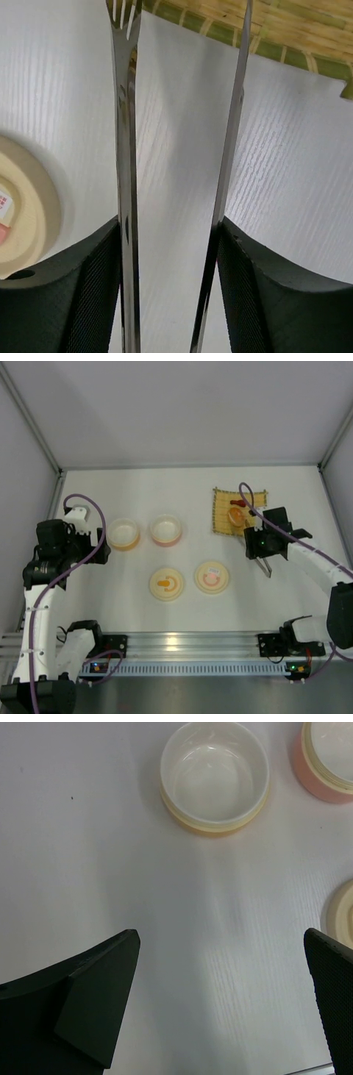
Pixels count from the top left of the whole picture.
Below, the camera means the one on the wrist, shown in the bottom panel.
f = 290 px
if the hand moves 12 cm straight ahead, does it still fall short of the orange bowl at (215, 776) Yes
